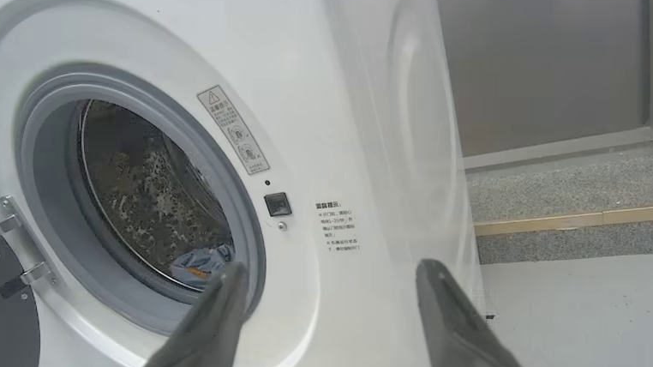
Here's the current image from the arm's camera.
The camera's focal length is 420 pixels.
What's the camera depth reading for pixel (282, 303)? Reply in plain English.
Pixel (282, 303) lies at roughly 44.8cm from the camera.
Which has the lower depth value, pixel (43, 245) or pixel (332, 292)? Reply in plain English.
The nearer to the camera, of pixel (43, 245) and pixel (332, 292), is pixel (332, 292).
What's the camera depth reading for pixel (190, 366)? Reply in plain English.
From the lens, pixel (190, 366) is about 7.5cm away.
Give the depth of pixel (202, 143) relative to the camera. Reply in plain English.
Along the camera's viewing axis, pixel (202, 143) is 39.7cm out.
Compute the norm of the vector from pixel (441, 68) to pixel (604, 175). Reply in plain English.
A string stretched from pixel (441, 68) to pixel (604, 175) would measure 64.9cm.
